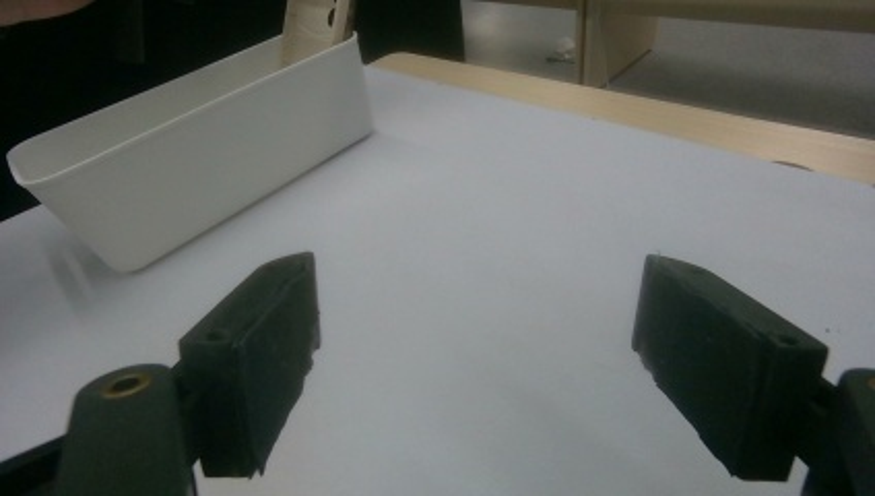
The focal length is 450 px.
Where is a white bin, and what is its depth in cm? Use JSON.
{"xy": [149, 170], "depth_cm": 31.9}
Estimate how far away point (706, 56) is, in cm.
194.0
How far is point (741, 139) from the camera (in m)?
0.38
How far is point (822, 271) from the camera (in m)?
0.25
